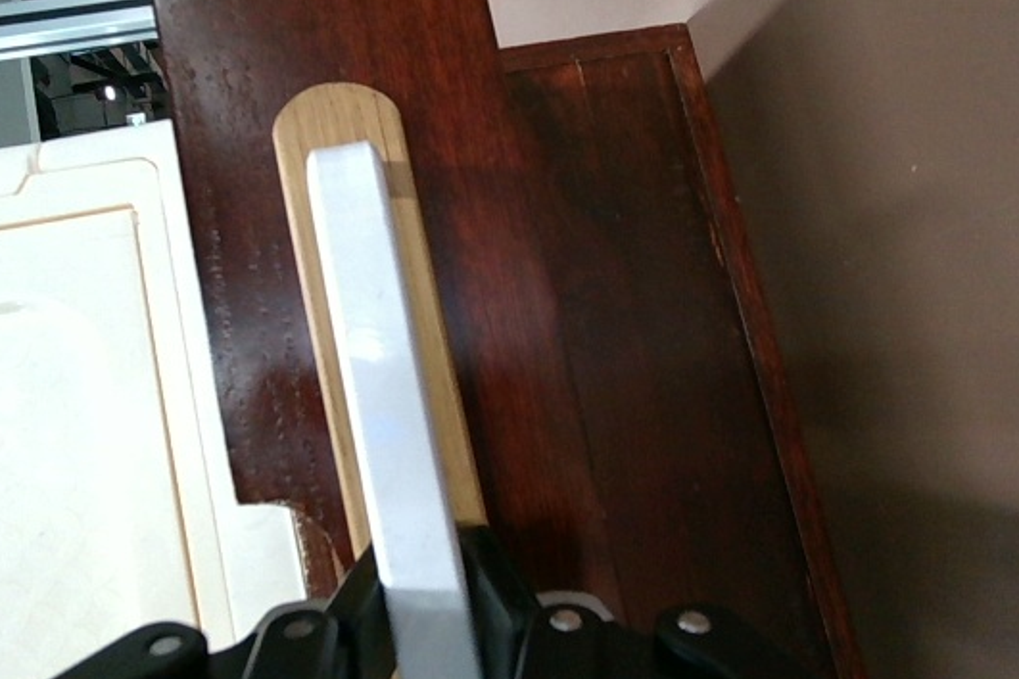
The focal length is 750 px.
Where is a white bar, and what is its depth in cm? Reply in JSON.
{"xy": [352, 213], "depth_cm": 14.3}
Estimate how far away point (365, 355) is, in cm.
13.9
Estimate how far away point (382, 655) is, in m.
0.13
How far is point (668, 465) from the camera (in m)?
0.30
